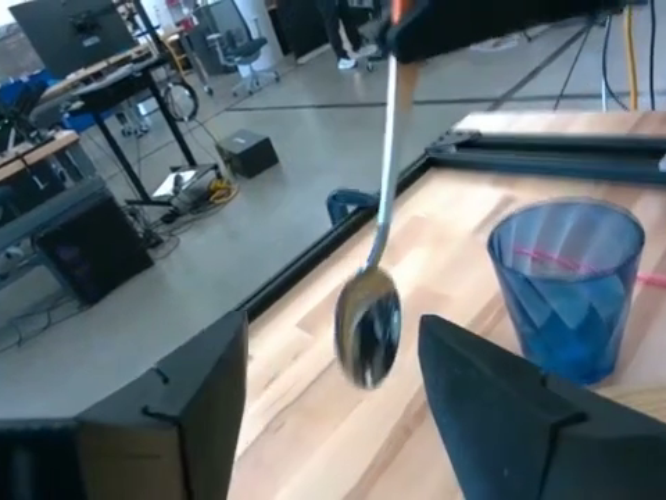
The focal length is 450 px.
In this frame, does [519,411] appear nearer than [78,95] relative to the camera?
Yes

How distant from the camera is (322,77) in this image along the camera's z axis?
17.002 feet

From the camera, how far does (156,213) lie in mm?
3268

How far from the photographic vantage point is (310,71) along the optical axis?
5442mm

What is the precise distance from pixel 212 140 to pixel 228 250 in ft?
6.300

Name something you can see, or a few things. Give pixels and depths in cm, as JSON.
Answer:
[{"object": "spoon", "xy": [372, 313], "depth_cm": 16.4}, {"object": "blue cup", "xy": [566, 284], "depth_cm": 28.2}]

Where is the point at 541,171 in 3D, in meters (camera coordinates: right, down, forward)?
(0.257, -0.097, 0.578)

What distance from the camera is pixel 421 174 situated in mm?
680

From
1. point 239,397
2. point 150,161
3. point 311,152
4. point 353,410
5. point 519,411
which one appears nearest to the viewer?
point 519,411

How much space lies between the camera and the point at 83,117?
3.297m

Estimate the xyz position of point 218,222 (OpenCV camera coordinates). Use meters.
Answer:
(-0.773, -0.181, 2.967)

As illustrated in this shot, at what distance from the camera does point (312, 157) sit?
3.366 meters

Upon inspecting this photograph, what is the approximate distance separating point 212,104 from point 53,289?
2886 mm

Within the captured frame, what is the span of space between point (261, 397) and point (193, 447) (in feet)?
1.247

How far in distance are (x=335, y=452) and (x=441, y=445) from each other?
0.083 metres

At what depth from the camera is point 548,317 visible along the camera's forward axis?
306mm

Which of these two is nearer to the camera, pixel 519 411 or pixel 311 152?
pixel 519 411

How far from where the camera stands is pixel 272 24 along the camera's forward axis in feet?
17.189
